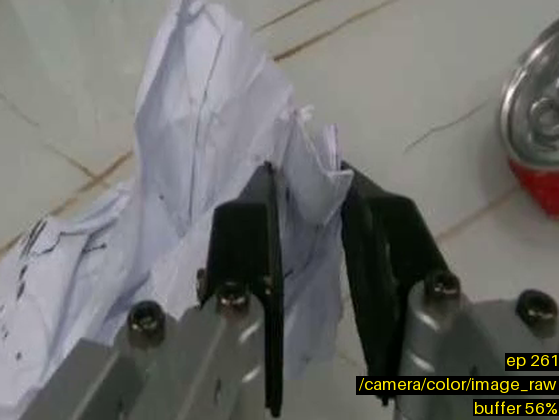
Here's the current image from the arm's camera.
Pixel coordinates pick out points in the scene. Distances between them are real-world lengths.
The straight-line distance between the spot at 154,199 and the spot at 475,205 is 0.124 metres.
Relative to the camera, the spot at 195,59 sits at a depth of 0.150 metres.
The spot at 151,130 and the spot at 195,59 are 0.025 metres apart.
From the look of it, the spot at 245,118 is 0.147 metres from the camera.
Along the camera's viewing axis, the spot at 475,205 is 0.174 metres out.
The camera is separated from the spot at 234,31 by 0.149 metres.
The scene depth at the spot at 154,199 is 0.153 metres.
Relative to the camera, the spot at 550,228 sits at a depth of 0.164 metres.
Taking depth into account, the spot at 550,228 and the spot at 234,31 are 0.127 metres apart.
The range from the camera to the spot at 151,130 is 0.152 metres.
